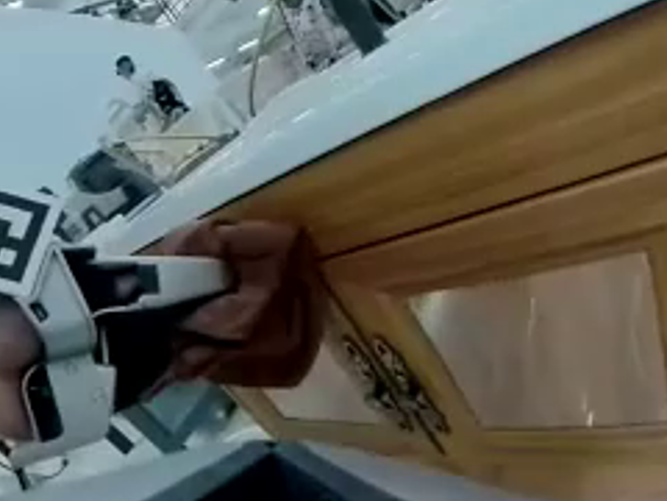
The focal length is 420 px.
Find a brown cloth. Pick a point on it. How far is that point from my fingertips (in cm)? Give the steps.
Where the fingertips would meet: at (256, 440), depth: about 10.7 cm
Brown cloth: at (259, 335), depth: about 29.6 cm
Ahead = object depth - fingertip depth = 29.6 - 10.7 = 18.9 cm
Right of the fingertips: about -0.9 cm
Down from the fingertips: about 1.3 cm
Total distance = sqrt(ahead^2 + right^2 + down^2) = sqrt(18.9^2 + (-0.9)^2 + 1.3^2) = 19.0 cm
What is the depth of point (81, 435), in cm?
20.9
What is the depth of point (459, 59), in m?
0.186
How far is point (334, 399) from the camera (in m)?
0.456
